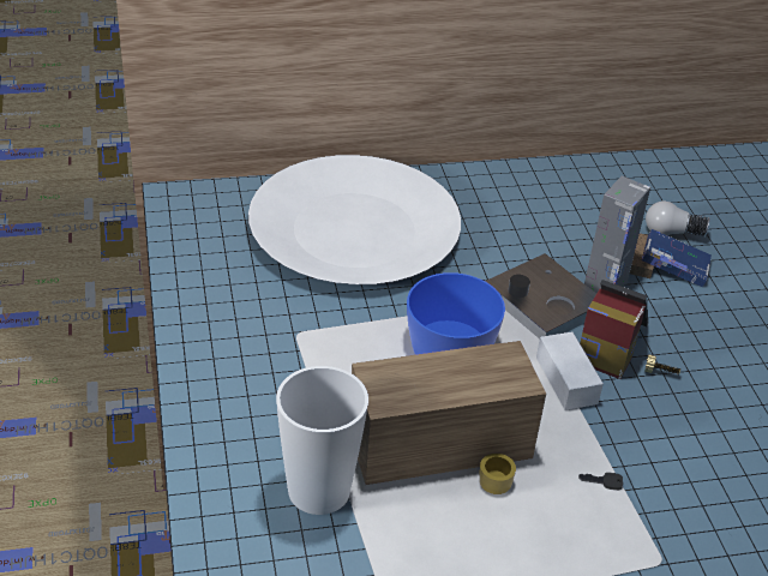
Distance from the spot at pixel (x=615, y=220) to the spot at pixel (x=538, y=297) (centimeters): 12.2
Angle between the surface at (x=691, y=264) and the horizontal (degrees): 13
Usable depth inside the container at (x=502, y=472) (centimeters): 1.9
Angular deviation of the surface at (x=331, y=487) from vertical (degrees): 6
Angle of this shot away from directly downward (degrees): 50
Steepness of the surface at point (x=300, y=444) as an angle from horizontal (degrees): 85
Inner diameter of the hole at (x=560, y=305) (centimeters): 3.1
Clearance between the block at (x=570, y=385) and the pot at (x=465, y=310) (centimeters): 4.4
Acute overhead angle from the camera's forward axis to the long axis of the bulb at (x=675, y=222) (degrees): 79
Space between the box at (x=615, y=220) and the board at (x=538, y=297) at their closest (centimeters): 0.8
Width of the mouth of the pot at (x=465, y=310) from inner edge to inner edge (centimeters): 10.0
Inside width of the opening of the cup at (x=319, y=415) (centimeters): 7.5
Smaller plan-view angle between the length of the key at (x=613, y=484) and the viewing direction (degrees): 85
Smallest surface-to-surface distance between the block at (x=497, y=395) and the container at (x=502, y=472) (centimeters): 0.4
